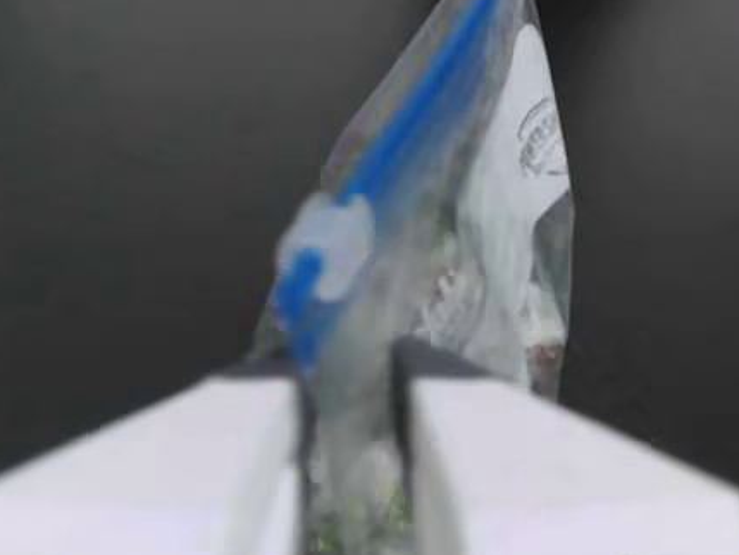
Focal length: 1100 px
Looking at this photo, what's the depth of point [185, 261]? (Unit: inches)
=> The depth is 14.1 in.
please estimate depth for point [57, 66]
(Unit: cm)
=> Point [57, 66] sits about 42.1 cm away.
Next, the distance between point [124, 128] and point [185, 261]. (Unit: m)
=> Somewhere around 0.071 m.
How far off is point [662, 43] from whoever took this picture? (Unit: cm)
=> Estimated at 48.5 cm.
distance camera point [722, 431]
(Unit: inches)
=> Point [722, 431] sits about 13.3 in away.
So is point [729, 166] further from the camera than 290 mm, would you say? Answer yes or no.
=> Yes.
